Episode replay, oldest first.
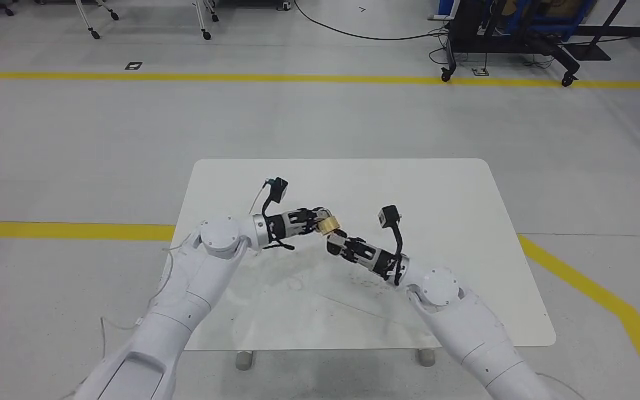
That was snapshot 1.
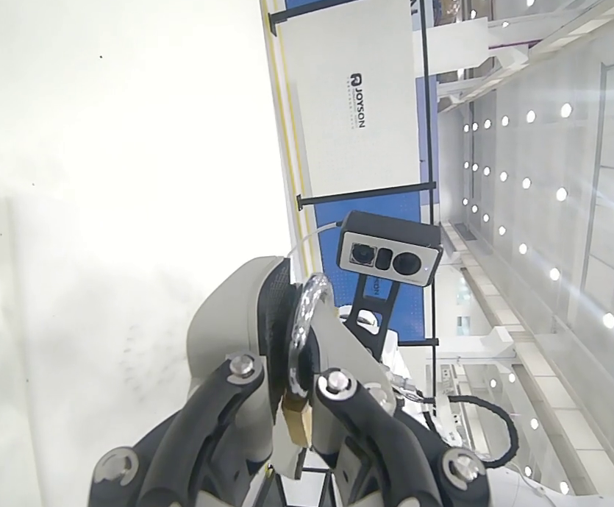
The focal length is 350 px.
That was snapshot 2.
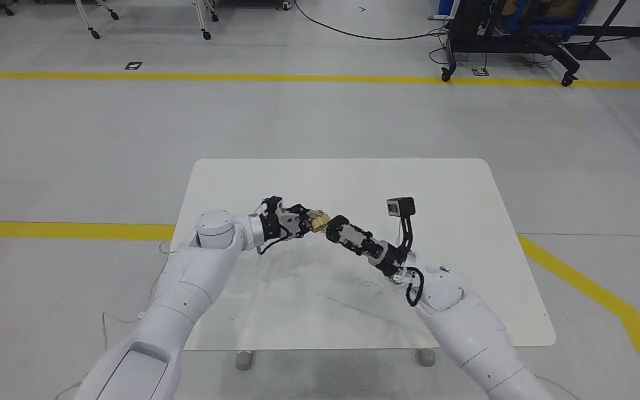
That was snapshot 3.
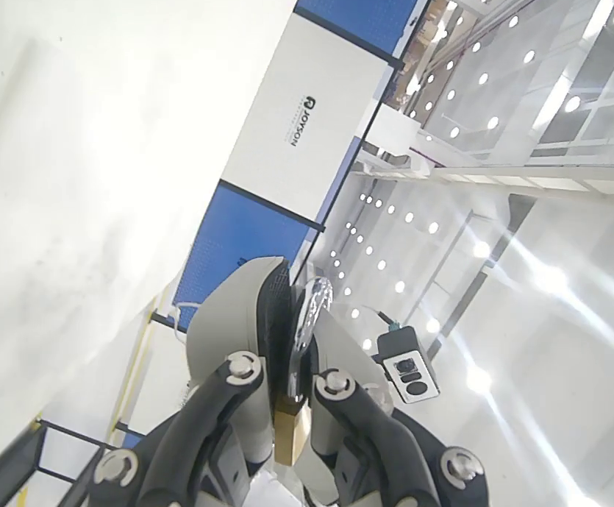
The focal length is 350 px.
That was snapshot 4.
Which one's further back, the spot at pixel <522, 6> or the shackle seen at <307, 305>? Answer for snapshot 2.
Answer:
spot at pixel <522, 6>
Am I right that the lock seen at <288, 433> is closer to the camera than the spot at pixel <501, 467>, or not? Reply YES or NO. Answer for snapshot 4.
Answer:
YES
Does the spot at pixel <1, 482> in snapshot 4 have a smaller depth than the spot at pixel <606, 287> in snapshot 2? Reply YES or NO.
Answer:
YES
